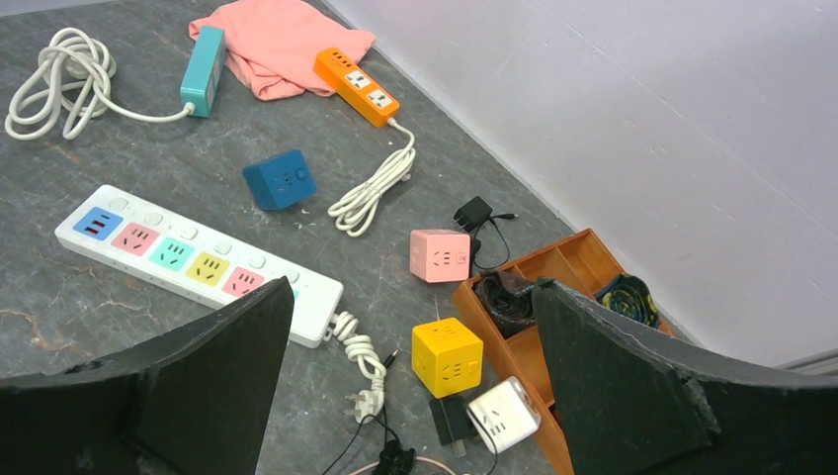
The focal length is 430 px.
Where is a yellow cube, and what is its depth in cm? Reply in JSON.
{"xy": [446, 363], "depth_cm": 44.8}
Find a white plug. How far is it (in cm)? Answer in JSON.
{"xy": [507, 423], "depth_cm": 44.1}
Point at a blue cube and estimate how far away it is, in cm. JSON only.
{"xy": [278, 177], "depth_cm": 51.5}
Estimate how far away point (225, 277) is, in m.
0.468
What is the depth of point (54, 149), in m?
0.521
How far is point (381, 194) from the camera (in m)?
0.602
